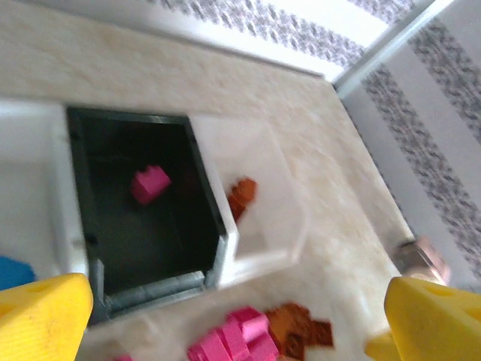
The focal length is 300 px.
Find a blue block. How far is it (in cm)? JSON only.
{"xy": [16, 272], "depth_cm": 21.7}
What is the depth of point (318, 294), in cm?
40.4
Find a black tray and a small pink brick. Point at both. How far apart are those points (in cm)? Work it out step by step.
Black tray: at (152, 252), depth ~ 30.9 cm
Small pink brick: at (252, 321), depth ~ 29.8 cm
Gap in the image plane ~ 12.4 cm
Depth gap = 30.9 - 29.8 = 1.1 cm
Distance = sqrt(gap in the image plane**2 + depth gap**2) = sqrt(12.4**2 + 1.1**2) = 12.4 cm
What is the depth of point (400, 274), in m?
0.53
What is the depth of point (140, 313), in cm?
27.8
